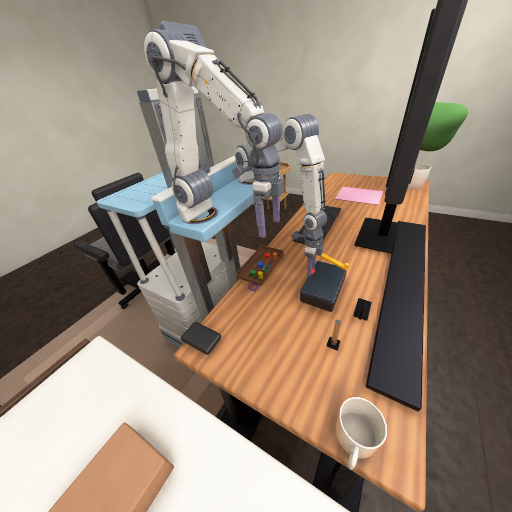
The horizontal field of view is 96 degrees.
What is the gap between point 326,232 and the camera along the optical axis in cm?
134.4

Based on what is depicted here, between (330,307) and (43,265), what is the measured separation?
3350 millimetres

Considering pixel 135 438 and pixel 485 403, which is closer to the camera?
pixel 135 438

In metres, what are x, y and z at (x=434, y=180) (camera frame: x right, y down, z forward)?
(2.091, -0.885, 2.697)

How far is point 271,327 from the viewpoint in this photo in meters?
0.890

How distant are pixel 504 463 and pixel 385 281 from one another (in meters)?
1.040

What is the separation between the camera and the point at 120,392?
0.592m

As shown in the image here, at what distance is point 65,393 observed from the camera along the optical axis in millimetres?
603

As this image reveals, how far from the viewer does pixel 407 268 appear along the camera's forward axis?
1.041 metres

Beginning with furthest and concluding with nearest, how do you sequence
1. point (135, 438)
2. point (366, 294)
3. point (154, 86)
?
point (154, 86), point (366, 294), point (135, 438)

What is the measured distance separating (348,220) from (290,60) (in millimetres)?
2458

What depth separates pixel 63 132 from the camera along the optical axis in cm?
278.6

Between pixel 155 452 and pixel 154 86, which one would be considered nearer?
pixel 155 452

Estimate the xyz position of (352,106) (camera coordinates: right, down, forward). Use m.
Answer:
(1.126, -1.745, 2.686)

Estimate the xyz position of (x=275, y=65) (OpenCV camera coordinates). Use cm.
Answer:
(24.0, -234.8, 283.7)

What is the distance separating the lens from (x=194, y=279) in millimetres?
1148

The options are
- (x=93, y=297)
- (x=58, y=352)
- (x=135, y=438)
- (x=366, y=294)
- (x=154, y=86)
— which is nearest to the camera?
(x=135, y=438)

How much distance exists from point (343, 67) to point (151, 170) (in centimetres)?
312.0

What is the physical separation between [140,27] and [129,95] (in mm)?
917

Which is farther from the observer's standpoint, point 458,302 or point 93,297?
point 93,297

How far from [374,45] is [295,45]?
85.4cm

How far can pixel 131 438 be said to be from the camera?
18.14 inches

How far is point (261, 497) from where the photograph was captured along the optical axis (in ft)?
1.383
